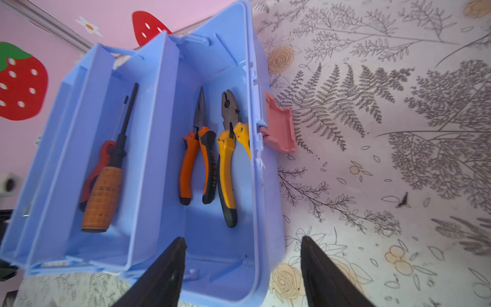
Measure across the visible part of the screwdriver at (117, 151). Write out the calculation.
True size ≈ 18.3 cm
Endpoints: (94, 232), (137, 83)
Size in the image = √((137 − 94)² + (232 − 83)²) = 155 px
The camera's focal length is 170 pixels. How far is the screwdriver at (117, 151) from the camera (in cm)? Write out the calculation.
Distance = focal length × true size ÷ size in the image = 170 × 18.3 ÷ 155 = 20.1 cm
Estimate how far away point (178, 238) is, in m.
0.09
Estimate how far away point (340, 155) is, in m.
0.17
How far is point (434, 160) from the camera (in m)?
0.13
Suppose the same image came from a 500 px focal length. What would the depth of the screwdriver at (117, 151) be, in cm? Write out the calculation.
Distance = focal length × true size ÷ size in the image = 500 × 18.3 ÷ 155 = 59.0 cm
